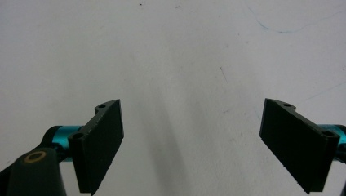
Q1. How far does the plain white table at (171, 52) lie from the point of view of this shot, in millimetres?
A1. 186 mm

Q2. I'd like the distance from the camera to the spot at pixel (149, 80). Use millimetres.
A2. 179 mm

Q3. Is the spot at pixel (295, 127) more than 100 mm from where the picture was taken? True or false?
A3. false

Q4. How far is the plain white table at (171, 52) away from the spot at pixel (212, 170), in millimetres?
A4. 122 mm

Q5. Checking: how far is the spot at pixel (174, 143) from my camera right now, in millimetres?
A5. 166 mm

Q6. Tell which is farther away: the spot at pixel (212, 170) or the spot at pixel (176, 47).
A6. the spot at pixel (176, 47)

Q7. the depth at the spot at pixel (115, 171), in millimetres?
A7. 159 mm

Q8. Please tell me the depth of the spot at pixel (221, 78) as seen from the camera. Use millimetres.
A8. 182 mm

